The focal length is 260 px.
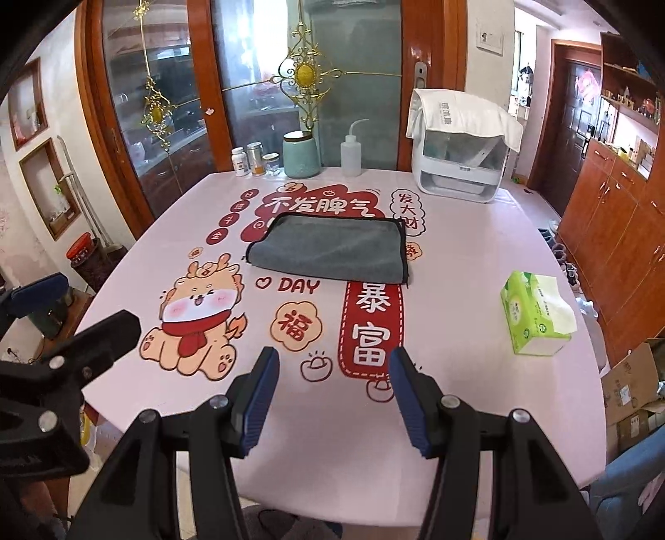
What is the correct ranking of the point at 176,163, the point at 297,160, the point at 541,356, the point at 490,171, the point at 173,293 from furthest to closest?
the point at 176,163 > the point at 297,160 > the point at 490,171 > the point at 173,293 > the point at 541,356

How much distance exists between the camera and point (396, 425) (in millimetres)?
279

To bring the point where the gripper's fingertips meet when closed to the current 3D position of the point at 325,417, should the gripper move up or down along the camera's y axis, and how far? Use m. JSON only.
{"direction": "down", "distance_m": 0.131}

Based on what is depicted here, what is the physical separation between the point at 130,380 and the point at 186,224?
456 millimetres

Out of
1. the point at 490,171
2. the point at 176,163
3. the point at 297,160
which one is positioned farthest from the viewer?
the point at 176,163

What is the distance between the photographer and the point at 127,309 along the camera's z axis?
420 millimetres

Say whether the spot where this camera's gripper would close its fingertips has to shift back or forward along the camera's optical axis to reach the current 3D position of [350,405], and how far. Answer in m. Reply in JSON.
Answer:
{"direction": "forward", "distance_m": 0.173}

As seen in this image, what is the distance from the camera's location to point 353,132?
2.404ft

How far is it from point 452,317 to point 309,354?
0.24 m

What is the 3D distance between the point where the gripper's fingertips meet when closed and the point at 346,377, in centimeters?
21.9

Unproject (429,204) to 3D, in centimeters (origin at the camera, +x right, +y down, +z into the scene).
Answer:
(25.4, -21.4, 61.3)

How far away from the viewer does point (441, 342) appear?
0.35m

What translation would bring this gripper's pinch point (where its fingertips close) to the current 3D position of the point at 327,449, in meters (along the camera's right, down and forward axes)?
(-0.008, 0.163, 0.135)

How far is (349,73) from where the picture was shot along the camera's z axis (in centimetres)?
57.4

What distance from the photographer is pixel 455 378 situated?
31.3 cm

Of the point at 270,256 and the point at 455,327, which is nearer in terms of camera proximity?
the point at 455,327

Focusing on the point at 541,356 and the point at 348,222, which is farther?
the point at 348,222

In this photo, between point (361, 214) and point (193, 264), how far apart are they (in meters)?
0.41

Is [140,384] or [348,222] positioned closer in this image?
[140,384]

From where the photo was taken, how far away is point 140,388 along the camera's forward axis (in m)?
0.31

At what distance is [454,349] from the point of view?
34.3 cm

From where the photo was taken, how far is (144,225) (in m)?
1.18

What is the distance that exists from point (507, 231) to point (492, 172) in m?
0.17

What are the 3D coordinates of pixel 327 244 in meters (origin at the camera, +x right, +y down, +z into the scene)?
(-0.012, -0.081, 0.497)

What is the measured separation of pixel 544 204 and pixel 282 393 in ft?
10.82

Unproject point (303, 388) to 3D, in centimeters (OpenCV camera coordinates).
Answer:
(-4.0, 13.8, 32.0)

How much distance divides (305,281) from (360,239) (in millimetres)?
147
